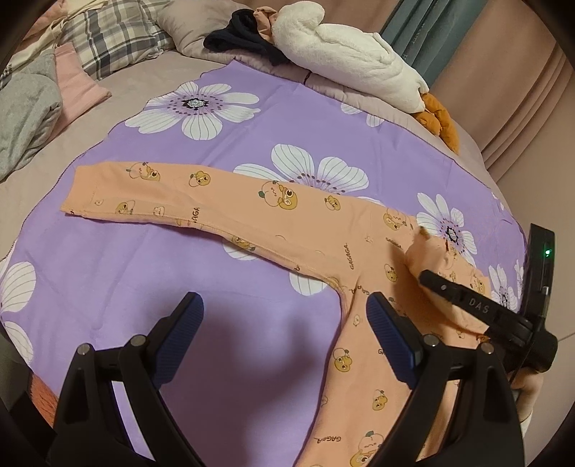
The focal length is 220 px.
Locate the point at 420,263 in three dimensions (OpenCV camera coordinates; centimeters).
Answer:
(15.9, 3.4, 23.1)

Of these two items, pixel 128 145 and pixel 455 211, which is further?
pixel 455 211

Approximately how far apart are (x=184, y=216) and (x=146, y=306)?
0.091m

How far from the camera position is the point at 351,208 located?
11.98 inches

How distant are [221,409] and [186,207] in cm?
18.6

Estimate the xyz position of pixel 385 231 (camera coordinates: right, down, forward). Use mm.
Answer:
(145, -5, 307)

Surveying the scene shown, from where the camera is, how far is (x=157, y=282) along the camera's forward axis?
0.171m

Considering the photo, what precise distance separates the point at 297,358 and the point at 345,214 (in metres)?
0.193

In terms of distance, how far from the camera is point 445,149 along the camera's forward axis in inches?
20.02

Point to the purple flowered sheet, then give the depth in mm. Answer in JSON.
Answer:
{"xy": [151, 273], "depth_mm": 173}

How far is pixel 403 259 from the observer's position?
0.289 m

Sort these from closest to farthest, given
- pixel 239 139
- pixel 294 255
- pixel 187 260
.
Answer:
pixel 187 260 < pixel 294 255 < pixel 239 139

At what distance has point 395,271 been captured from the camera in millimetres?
271

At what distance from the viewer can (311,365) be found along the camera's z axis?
0.581ft

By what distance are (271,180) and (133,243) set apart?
0.184 meters

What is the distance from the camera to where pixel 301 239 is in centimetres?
24.7

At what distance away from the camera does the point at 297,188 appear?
28.6 cm

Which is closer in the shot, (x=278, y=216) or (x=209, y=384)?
(x=209, y=384)
